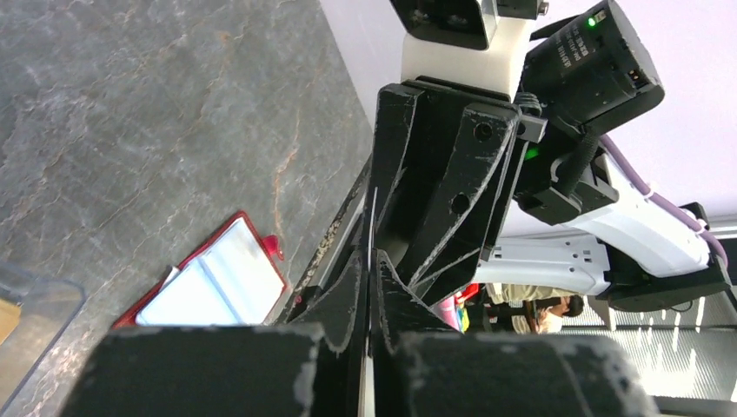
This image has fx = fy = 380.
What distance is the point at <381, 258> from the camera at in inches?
5.1 in.
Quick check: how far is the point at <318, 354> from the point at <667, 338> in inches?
197.2 in.
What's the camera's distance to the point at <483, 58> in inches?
6.5 in.
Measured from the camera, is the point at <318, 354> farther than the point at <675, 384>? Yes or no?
No.
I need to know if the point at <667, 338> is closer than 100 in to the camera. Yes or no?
No.
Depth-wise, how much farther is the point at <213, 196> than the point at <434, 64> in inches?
7.0 in.
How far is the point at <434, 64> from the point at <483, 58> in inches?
0.9 in.
